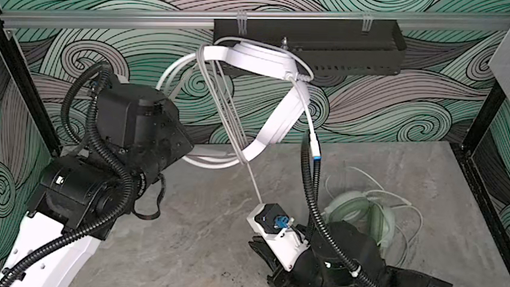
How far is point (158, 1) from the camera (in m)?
0.968
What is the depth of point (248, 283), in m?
0.971
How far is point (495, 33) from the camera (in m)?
1.035
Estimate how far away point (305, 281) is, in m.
0.578
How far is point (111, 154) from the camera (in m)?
0.460
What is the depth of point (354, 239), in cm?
49.5
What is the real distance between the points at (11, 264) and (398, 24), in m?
0.890
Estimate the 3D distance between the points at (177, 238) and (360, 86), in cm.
61.8
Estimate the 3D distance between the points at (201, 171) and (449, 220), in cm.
65.1
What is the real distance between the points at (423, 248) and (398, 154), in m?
0.325
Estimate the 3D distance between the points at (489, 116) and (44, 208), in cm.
116.8
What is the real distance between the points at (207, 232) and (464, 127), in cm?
80.4
